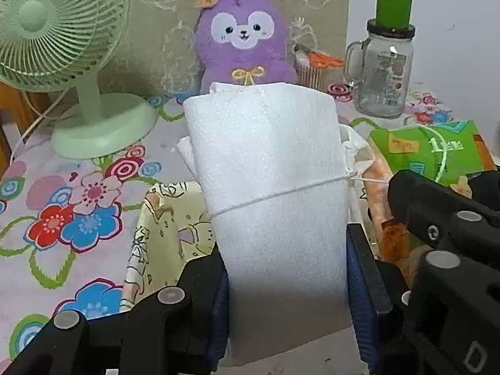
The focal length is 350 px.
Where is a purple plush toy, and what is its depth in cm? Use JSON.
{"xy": [239, 39], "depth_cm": 47.2}
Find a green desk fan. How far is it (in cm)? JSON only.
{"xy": [45, 3], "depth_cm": 27.9}
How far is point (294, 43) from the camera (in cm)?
59.3
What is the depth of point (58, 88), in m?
0.36
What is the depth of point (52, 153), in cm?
43.1
